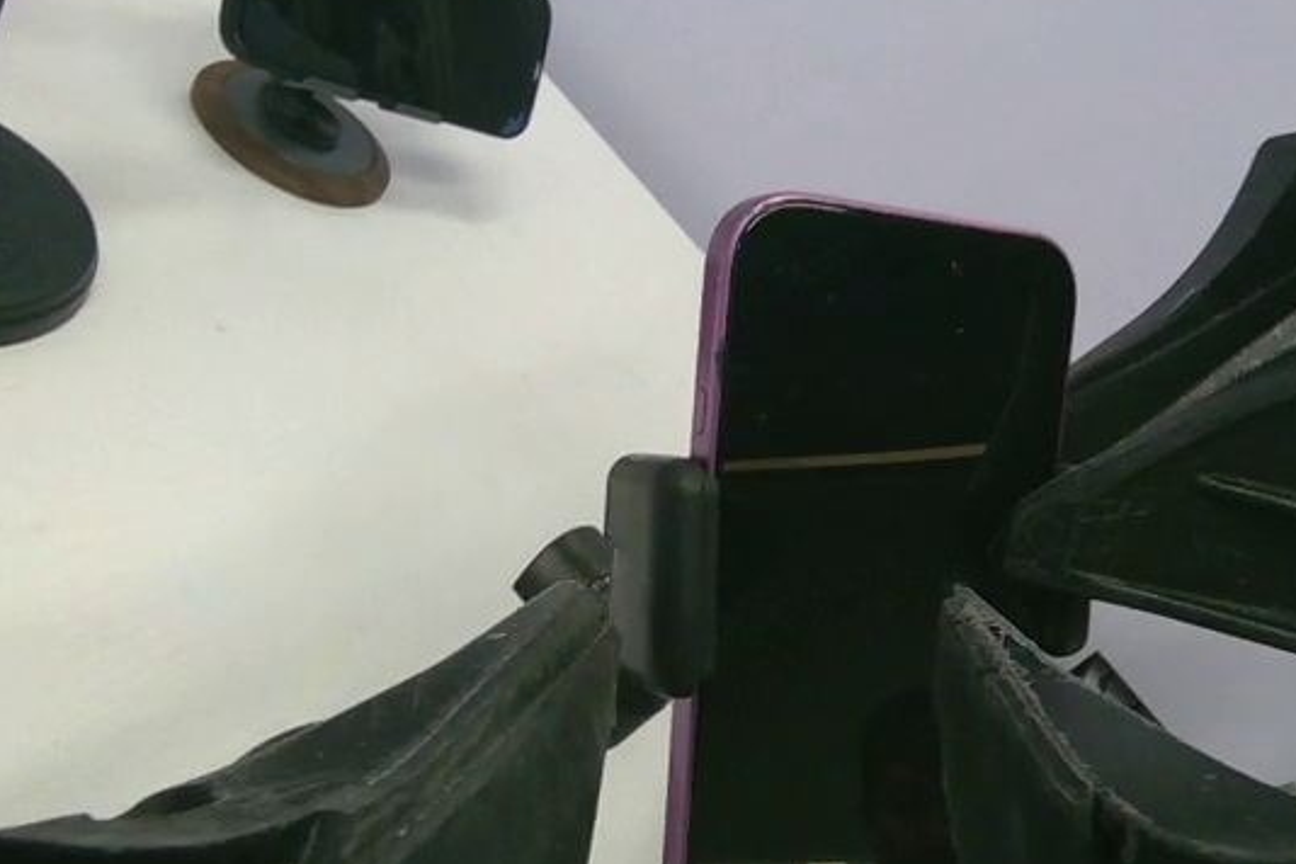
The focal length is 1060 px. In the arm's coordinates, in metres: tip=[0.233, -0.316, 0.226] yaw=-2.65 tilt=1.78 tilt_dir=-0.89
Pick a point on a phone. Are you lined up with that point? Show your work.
Phone: at (370, 15)
Where the gripper would land if lowered vertically: (700, 662)
Offset right in the picture ≈ -0.150 m
Offset up in the picture ≈ 0.373 m
Picture right, in the arm's axes = (cos(yaw), sin(yaw)) = (cos(-2.65), sin(-2.65)) = (-0.882, -0.472)
Picture up, in the arm's axes = (-sin(yaw), cos(yaw)) = (0.472, -0.882)
Move = offset right × picture right + offset up × picture up = -0.150 × (-0.882, -0.472) + 0.373 × (0.472, -0.882) = (0.308, -0.258) m
Goal = tip + move = (0.233, -0.316) + (0.308, -0.258) = (0.541, -0.574) m
Length of the move = √(0.308² + (-0.258)²) = 0.402 m
Lined up (within 0.02 m)? 0.402 ≥ 0.02, so no
